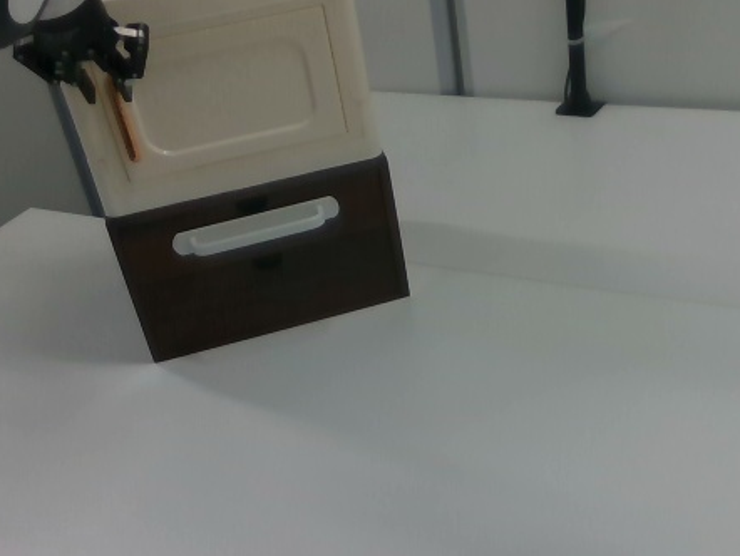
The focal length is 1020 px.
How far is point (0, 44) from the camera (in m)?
0.832
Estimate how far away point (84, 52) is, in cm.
103.4
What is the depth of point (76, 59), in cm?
104.4
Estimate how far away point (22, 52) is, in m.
1.028
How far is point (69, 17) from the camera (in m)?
0.953
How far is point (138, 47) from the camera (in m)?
1.031
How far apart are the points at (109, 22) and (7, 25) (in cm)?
20.5
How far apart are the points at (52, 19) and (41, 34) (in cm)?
2.6
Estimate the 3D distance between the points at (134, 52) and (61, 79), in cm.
9.7
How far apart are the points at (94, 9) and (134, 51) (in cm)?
7.1
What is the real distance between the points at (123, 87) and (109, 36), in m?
0.087
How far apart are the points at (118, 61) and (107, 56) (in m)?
0.036
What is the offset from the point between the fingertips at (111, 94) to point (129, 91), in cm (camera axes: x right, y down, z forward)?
2.5, 0.0, -1.5
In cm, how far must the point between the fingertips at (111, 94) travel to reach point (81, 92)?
3.3
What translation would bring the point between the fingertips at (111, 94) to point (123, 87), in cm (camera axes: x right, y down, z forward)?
2.2, -0.1, -2.8
